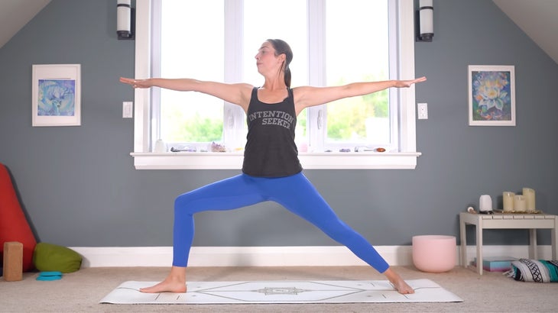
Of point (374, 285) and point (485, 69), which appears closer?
point (374, 285)

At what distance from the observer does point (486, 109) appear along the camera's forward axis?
404 centimetres

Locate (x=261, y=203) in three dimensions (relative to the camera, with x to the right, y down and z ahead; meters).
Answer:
(-0.14, 0.36, 3.93)

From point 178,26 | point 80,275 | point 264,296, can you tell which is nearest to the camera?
point 264,296

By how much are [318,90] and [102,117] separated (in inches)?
73.8

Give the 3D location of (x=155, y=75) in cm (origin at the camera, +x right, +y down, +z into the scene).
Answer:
(-98, -64, 409)

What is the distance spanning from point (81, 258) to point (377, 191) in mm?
2265

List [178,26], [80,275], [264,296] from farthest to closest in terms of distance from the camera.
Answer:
1. [178,26]
2. [80,275]
3. [264,296]

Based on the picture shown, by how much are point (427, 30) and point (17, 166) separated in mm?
3304

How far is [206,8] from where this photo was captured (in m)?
4.16

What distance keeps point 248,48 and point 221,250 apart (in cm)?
161

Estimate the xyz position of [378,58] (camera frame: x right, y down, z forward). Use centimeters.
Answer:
(81, -80, 419)

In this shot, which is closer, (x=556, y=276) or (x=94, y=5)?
(x=556, y=276)

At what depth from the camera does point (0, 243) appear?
356cm

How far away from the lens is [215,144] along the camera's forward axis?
397 centimetres

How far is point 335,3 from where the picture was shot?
4180mm

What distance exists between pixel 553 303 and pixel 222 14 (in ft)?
10.0

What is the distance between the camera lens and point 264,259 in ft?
12.8

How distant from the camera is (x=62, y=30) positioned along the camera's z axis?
3.98 metres

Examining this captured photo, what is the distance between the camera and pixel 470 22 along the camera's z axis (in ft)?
13.4

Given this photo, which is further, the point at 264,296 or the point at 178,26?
the point at 178,26

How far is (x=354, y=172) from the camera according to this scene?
3971mm

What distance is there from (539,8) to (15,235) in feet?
13.3
